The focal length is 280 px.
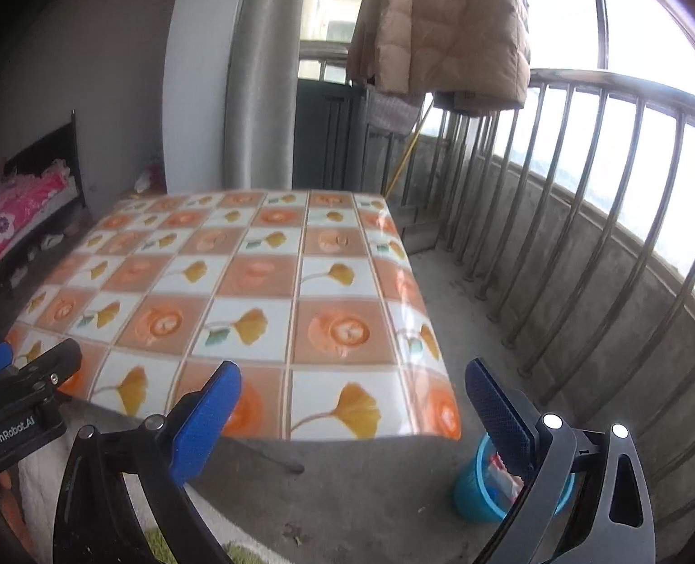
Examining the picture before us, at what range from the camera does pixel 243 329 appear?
0.867 feet

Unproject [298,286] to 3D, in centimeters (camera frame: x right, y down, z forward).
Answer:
(-5.9, 0.6, 33.1)

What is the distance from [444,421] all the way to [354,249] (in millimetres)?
279

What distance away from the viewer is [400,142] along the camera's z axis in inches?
60.88

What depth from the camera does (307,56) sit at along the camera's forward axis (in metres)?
1.175

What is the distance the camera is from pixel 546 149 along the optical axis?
2.380ft

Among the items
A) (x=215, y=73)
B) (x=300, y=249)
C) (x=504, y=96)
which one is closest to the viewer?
(x=300, y=249)

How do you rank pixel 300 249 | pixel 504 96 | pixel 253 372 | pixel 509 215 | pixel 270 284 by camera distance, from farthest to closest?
pixel 509 215, pixel 504 96, pixel 300 249, pixel 270 284, pixel 253 372

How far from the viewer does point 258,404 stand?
197 millimetres

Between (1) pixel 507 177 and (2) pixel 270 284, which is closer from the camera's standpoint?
(2) pixel 270 284

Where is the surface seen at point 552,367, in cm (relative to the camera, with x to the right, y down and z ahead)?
(76.0, 31.6, 79.3)

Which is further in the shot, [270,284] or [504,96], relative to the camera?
[504,96]

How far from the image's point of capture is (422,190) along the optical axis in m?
1.745

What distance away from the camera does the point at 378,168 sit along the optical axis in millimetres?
1642

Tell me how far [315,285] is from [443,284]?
1022 mm

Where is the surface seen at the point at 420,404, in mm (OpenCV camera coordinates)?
(62, 104, 215)

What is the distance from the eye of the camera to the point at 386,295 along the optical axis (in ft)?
1.098

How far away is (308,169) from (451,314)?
2.690ft

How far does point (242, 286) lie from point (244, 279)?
0.055ft

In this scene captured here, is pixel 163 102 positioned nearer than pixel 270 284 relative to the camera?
No

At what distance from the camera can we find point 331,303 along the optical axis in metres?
0.309

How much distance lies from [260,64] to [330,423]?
107.8 centimetres

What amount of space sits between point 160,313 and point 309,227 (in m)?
0.286
